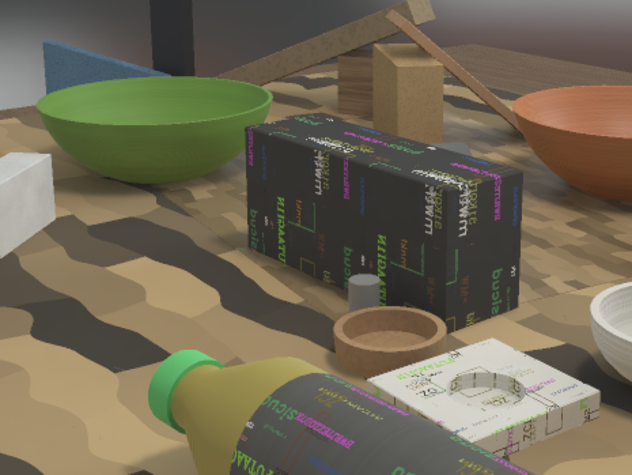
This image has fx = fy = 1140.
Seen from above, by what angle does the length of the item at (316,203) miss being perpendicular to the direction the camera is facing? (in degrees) 52
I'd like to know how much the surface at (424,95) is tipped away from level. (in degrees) 90
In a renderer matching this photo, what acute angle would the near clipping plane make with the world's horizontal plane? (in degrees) 71
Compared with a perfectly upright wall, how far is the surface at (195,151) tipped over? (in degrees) 33
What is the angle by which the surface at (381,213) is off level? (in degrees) 90
